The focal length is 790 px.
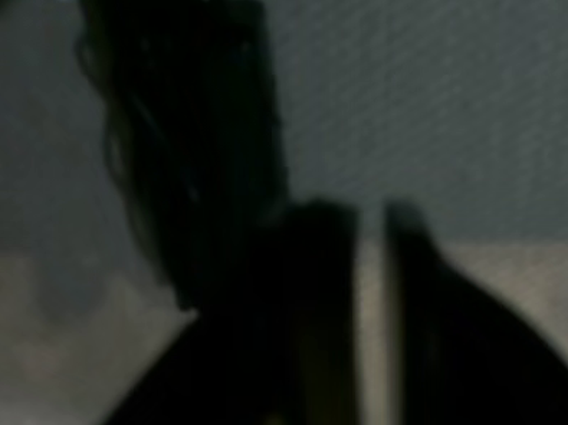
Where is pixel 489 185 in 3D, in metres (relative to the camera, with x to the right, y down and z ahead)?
(0.168, -0.021, 0.635)

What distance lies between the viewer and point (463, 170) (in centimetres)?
63.0

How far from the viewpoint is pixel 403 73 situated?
59.4 cm

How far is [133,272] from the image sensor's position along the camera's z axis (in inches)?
25.32

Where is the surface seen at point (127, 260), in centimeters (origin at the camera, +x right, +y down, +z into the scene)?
(-12.1, 4.0, 63.9)

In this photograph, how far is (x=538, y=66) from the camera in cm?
58.8

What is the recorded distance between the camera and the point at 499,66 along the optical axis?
1.934 feet

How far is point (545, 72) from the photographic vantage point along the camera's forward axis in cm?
58.9

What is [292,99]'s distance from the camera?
0.602 m

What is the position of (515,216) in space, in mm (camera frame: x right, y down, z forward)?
(194, 3, 646)

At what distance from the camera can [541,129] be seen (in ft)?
2.006

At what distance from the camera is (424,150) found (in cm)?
62.3
